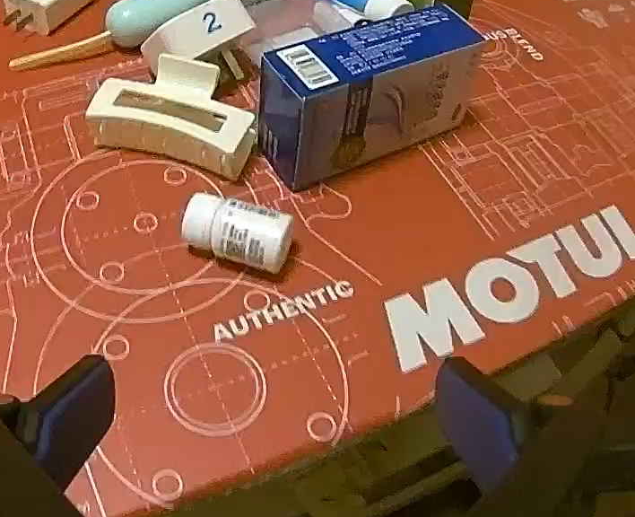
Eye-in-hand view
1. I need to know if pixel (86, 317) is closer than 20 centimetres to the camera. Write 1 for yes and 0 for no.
0
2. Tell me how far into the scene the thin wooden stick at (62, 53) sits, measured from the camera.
38.3 centimetres.
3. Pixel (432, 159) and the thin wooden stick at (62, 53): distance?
23.6 centimetres.
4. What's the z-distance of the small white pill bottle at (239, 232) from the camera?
29.5 centimetres.
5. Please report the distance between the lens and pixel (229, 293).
30.5 centimetres.
